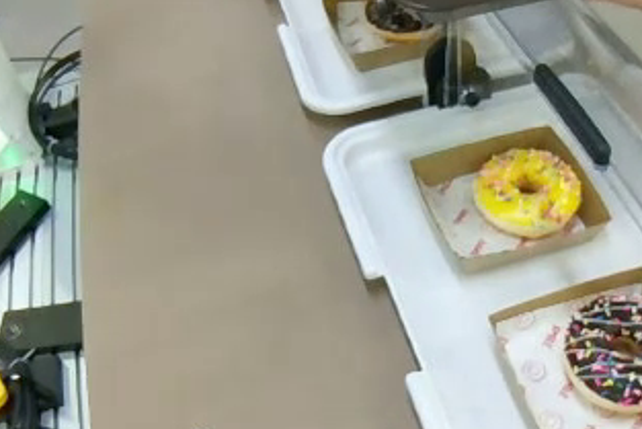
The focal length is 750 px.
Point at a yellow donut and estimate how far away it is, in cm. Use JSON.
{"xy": [526, 189], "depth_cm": 65.4}
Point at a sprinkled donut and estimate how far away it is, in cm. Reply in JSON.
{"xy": [626, 349], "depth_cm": 52.5}
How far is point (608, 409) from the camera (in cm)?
51.7
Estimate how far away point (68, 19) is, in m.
2.500
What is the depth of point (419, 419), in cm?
55.1
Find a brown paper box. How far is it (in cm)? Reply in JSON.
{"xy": [458, 161], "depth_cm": 68.6}
